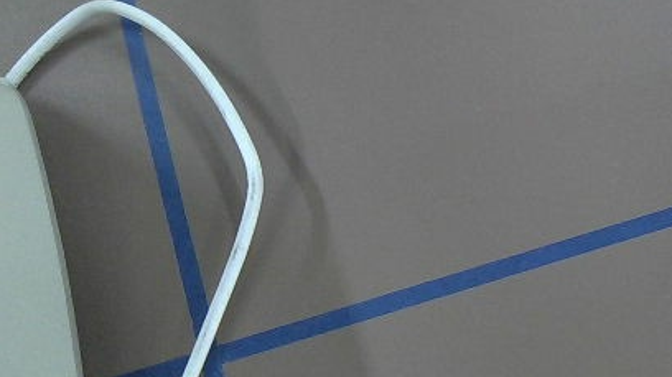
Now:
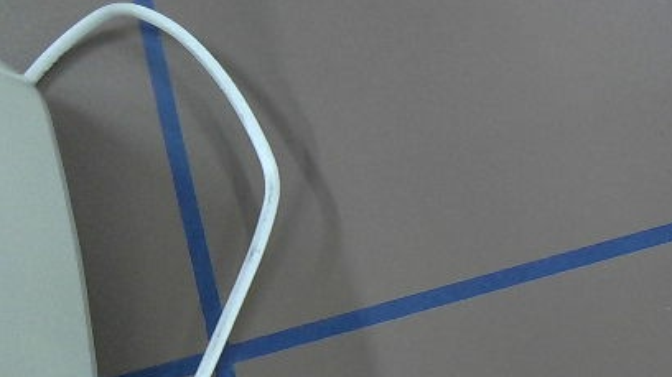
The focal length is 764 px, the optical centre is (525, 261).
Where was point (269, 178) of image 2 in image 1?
[251, 174]
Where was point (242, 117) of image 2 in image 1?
[224, 112]
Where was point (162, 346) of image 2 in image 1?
[150, 348]
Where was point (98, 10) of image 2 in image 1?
[78, 8]
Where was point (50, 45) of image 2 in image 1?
[32, 46]
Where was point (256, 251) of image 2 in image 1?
[239, 248]
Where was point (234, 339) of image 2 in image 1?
[221, 340]
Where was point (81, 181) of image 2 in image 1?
[66, 183]
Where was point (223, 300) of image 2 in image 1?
[209, 300]
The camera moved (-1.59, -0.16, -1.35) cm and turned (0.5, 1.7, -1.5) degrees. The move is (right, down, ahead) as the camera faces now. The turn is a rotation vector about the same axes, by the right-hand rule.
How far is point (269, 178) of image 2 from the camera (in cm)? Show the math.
Same point in image 1: (251, 174)
Lens distortion: small
With the camera's turn undone = (251, 174) rotated by (-0.5, -1.7, 1.5) degrees = (228, 172)
Shift in x = 228 − 269 = -41 px
Pixels from centre = 228 − 525 = -297 px
Depth = (focal length × move right − pixels from centre × move ahead) ÷ shift = (764 × (-1.59) − (-297) × (-1.35)) ÷ (-41) = (-1214.76 − 400.95) ÷ (-41) = -1615.71 ÷ (-41) = 39.4 cm
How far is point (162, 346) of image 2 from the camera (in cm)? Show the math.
Same point in image 1: (150, 348)
Lens distortion: small
With the camera's turn undone = (150, 348) rotated by (-0.5, -1.7, 1.5) degrees = (119, 346)
Shift in x = 119 − 162 = -43 px
Pixels from centre = 119 − 525 = -406 px
Depth = (focal length × move right − pixels from centre × move ahead) ÷ shift = (764 × (-1.59) − (-406) × (-1.35)) ÷ (-43) = (-1214.76 − 548.1) ÷ (-43) = -1762.86 ÷ (-43) = 41.0 cm
